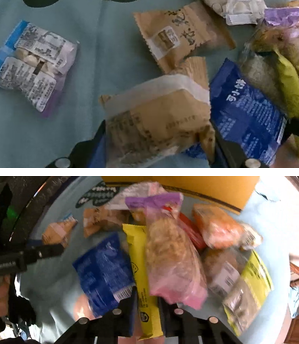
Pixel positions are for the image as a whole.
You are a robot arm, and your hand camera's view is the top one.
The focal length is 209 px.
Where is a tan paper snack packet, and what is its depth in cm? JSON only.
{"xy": [156, 119], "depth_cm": 9.5}
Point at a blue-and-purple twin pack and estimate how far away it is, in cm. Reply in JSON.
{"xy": [31, 65], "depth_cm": 15.2}
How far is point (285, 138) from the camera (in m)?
0.165
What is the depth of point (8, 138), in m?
0.141
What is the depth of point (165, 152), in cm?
9.9
